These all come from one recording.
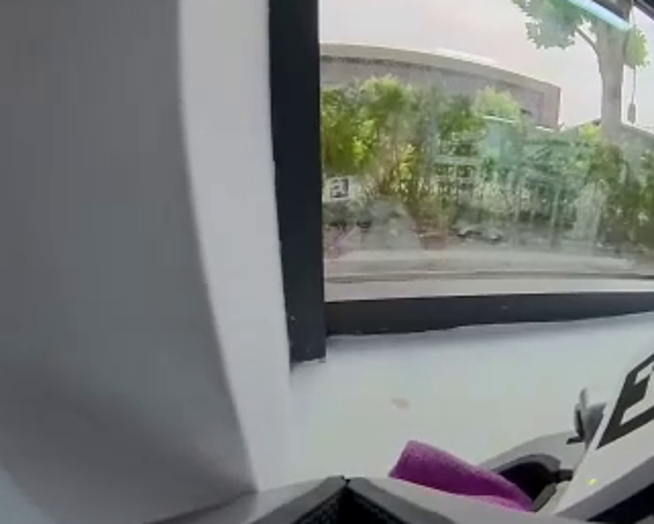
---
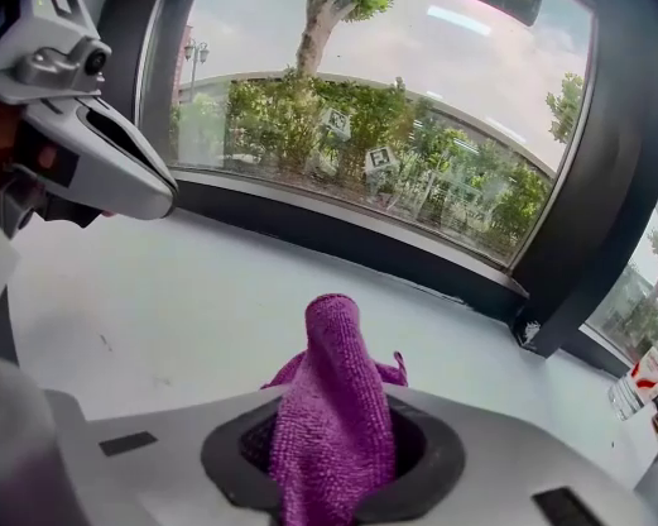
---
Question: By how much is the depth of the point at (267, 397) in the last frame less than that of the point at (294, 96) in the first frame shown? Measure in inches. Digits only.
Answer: 7.2

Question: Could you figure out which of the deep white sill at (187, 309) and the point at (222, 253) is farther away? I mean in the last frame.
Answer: point at (222, 253)

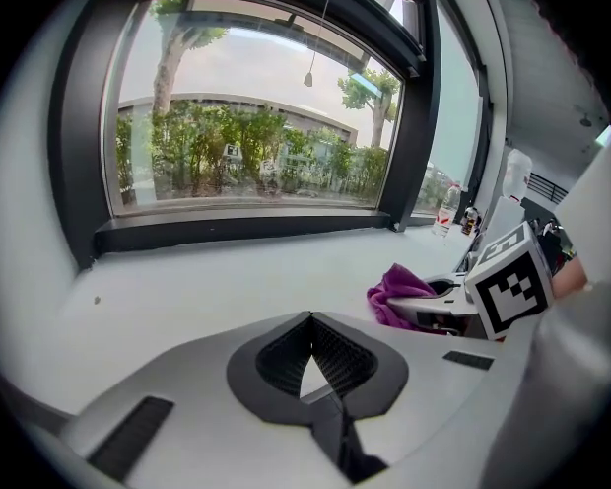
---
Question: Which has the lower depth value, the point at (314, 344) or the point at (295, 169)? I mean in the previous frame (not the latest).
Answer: point at (314, 344)

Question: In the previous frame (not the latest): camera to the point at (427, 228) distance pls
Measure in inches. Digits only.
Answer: 10.8

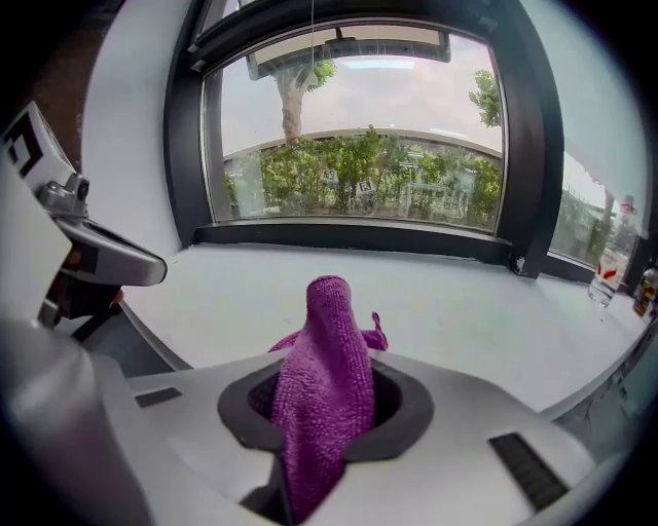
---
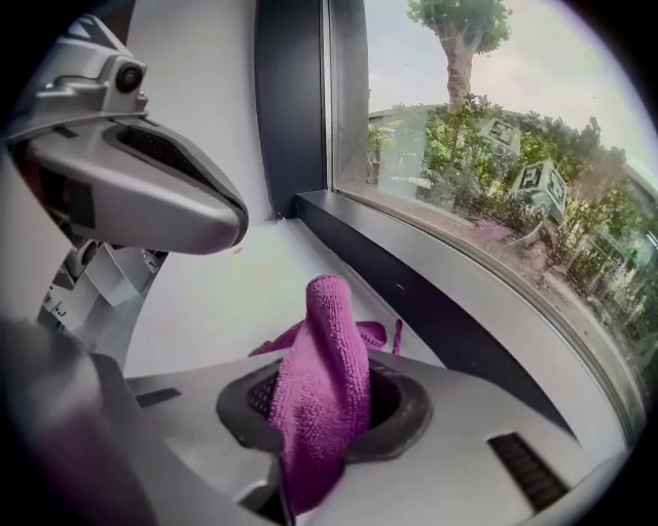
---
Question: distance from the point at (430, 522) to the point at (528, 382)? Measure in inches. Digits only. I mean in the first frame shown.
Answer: 12.1

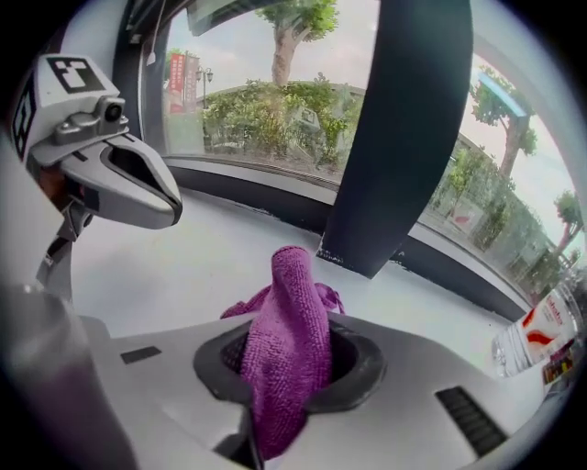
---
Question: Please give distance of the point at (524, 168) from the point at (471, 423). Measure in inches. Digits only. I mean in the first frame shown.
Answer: 16.1

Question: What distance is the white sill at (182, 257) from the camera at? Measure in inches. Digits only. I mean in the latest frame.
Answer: 5.6

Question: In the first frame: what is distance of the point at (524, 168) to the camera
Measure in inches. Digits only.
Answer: 17.6

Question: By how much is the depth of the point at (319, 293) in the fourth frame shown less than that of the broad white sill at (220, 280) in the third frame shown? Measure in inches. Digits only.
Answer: 4.3

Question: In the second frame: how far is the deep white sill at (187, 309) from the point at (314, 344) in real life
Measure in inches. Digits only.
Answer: 4.6

